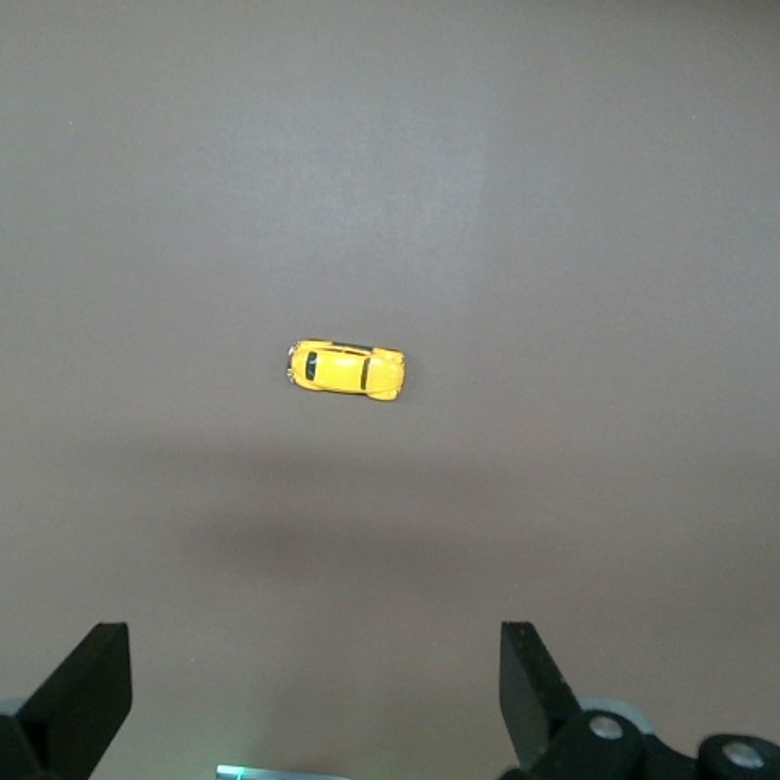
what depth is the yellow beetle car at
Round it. I'd say 57 centimeters.
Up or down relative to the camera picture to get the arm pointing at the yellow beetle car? Up.
